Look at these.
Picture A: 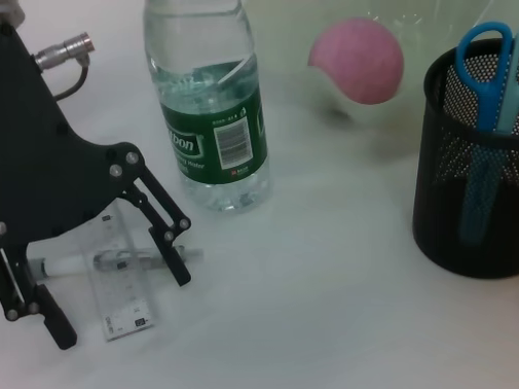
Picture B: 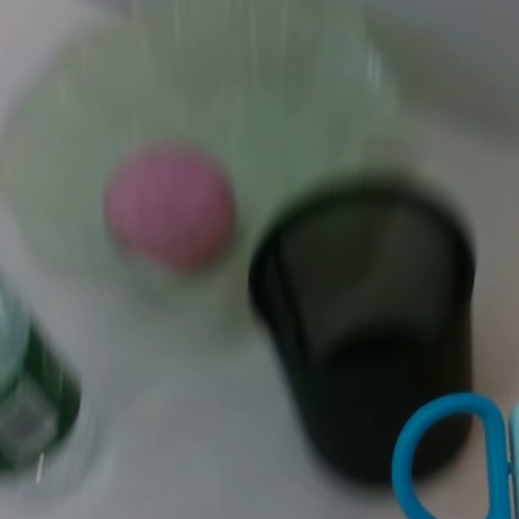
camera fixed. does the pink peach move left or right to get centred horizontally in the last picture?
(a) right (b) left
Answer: (a) right
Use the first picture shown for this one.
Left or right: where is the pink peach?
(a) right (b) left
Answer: (a) right
